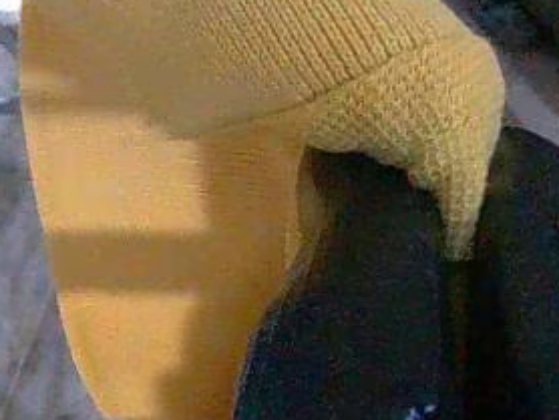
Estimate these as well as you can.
I'd like the distance from the camera to the point at [395, 87]. Answer in meters.
Answer: 0.066
Range to the point at [373, 232] (meters)?
Answer: 0.064
Taking depth into account, what's the distance between the point at [401, 201] and the point at [83, 199] (meters)?
Answer: 0.073
From this vantage point, how far off is the point at [83, 199] (meters)?
Answer: 0.129
